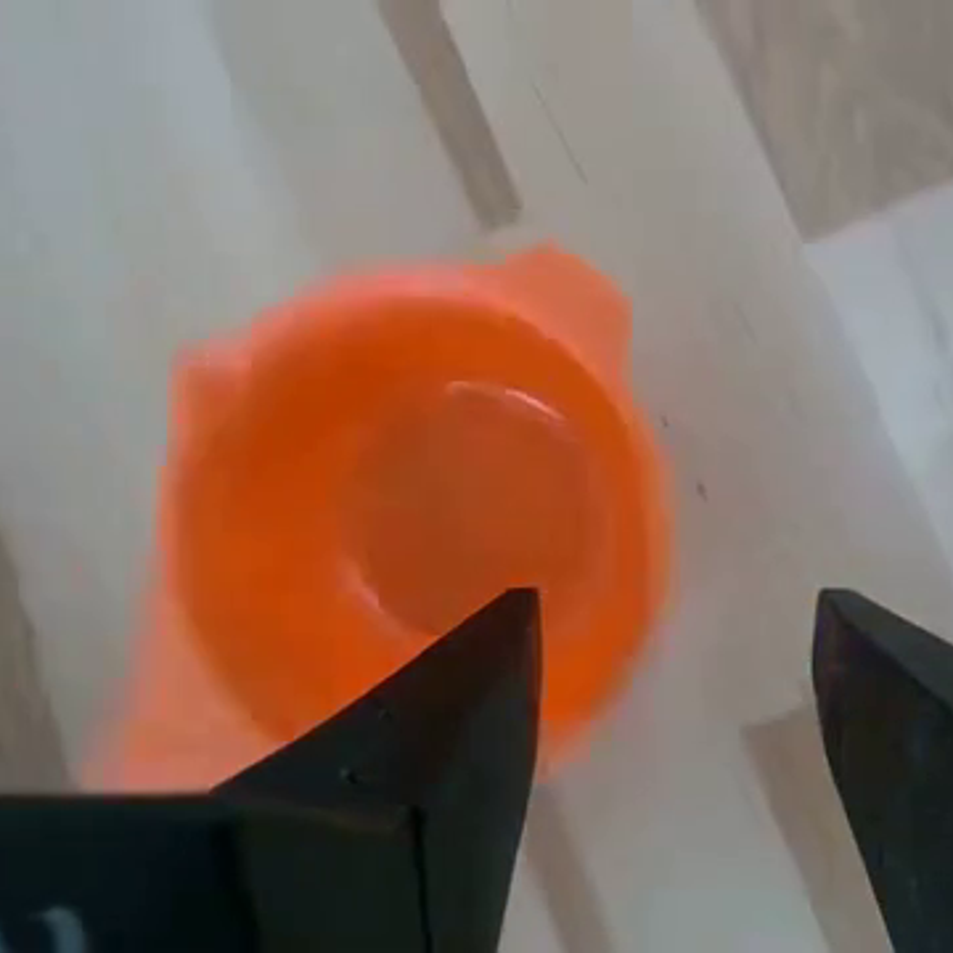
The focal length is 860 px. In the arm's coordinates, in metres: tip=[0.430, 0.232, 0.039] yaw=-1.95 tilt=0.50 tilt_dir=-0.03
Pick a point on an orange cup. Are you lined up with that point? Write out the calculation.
Orange cup: pixel (416, 464)
Going straight down, the gripper lands at: (704, 615)
Offset right in the image ≈ -0.047 m
Offset up in the image ≈ 0.026 m
Image right, in the arm's axes = (cos(yaw), sin(yaw)) = (cos(-1.95), sin(-1.95)) = (-0.370, -0.929)
Image up, in the arm's axes = (-sin(yaw), cos(yaw)) = (0.929, -0.370)
Move = offset right × image right + offset up × image up = -0.047 × (-0.370, -0.929) + 0.026 × (0.929, -0.370) = (0.042, 0.034) m
Goal = tip + move = (0.430, 0.232) + (0.042, 0.034) = (0.472, 0.266) m
Distance to move = √(0.042² + 0.034²) = 0.054 m
Lined up (within 0.02 m)? 0.054 ≥ 0.02, so no
